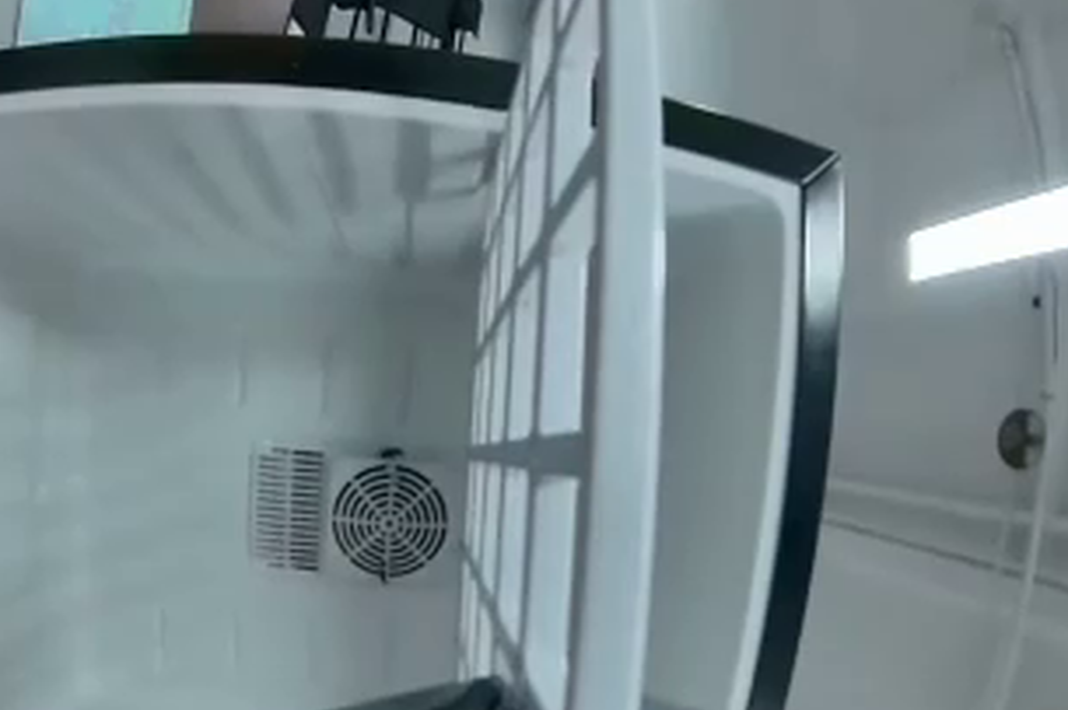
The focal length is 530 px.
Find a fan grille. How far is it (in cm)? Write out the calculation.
Pixel: (348, 515)
Opposite edges: (348, 561), (430, 479)
Size in the image = √((430 − 348)² + (561 − 479)²) = 116 px
Physical size ≈ 8.2 cm
Distance = focal length × physical size ÷ size in the image = 530 × 8.2 ÷ 116 = 37.5 cm
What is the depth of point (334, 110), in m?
0.15
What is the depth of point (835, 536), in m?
2.74
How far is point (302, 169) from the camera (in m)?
0.19
